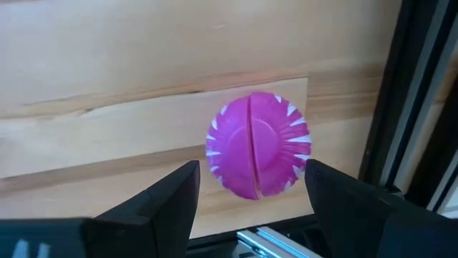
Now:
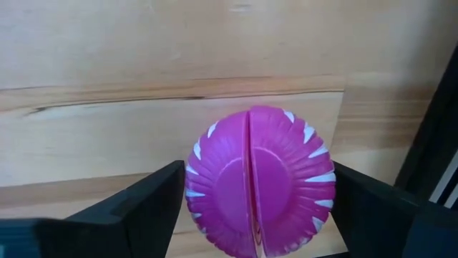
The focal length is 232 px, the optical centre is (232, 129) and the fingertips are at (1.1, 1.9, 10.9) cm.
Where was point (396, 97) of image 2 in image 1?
[353, 77]
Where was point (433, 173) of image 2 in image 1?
[389, 134]
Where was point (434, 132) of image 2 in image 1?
[387, 102]
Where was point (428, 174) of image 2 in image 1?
[386, 136]
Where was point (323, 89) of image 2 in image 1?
[291, 76]
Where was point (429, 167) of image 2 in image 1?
[386, 130]
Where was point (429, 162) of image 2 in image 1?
[385, 126]
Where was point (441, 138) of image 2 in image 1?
[391, 106]
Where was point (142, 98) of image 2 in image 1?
[158, 95]
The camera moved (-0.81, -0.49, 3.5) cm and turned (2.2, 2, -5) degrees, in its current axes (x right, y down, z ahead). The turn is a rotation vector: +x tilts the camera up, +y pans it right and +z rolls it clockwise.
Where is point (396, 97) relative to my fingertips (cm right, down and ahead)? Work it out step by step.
In image 1: (353, 77)
Lens distortion: small
With the camera's turn undone = (353, 77) rotated by (-2.2, -2, 5) degrees = (346, 97)
Disparity in x = 346 - 396 = -50 px
Pixels from centre = 346 - 232 = 114 px
Depth = (focal length * move right - pixels from centre * move ahead) / disparity = (232 * (-0.81) - 114 * 3.5) / (-50) = (-187.92 - 399) / (-50) = -586.92 / (-50) = 11.7 cm
Right of the camera = (x - centre x) * depth / focal length = (396 - 232) * 11.7 / 232 = 8.3 cm
Down from the camera = (y - centre y) * depth / focal length = (97 - 129) * 11.7 / 232 = -1.6 cm
From the fingertips = (right, down, depth) - fingertips = (8.3, -1.6, 11.7) - (1.1, 1.9, 10.9) = (7.2, -3.5, 0.8) cm
Between the fingers? no
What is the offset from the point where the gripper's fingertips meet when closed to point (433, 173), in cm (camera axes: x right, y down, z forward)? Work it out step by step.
In image 1: (389, 134)
Lens distortion: small
With the camera's turn undone = (389, 134) rotated by (-2.2, -2, 5) degrees = (376, 156)
Disparity in x = 376 - 433 = -57 px
Pixels from centre = 376 - 232 = 144 px
Depth = (focal length * move right - pixels from centre * move ahead) / disparity = (232 * (-0.81) - 144 * 3.5) / (-57) = (-187.92 - 504) / (-57) = -691.92 / (-57) = 12.1 cm
Right of the camera = (x - centre x) * depth / focal length = (433 - 232) * 12.1 / 232 = 10.5 cm
Down from the camera = (y - centre y) * depth / focal length = (173 - 129) * 12.1 / 232 = 2.3 cm
From the fingertips = (right, down, depth) - fingertips = (10.5, 2.3, 12.1) - (1.1, 1.9, 10.9) = (9.4, 0.4, 1.2) cm
Between the fingers? no
